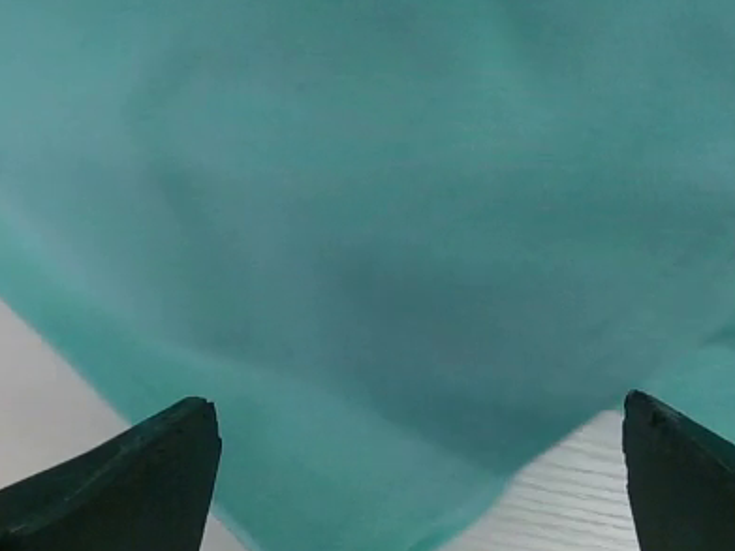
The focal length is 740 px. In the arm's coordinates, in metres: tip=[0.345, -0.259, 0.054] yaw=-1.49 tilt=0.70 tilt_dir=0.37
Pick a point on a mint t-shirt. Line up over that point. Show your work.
Mint t-shirt: at (363, 207)
Going straight down, the gripper lands at: (450, 371)
Gap right in the picture ≈ -0.021 m
Gap up in the picture ≈ 0.040 m
Picture right, in the arm's axes = (cos(yaw), sin(yaw)) = (cos(-1.49), sin(-1.49)) = (0.081, -0.997)
Picture up, in the arm's axes = (-sin(yaw), cos(yaw)) = (0.997, 0.081)
Move = gap right × picture right + gap up × picture up = -0.021 × (0.081, -0.997) + 0.040 × (0.997, 0.081) = (0.038, 0.024) m
New position = tip + move = (0.345, -0.259) + (0.038, 0.024) = (0.383, -0.235) m
Length of the move = √(0.038² + 0.024²) = 0.045 m
Lined up already (within 0.02 m)? 0.045 ≥ 0.02, so no
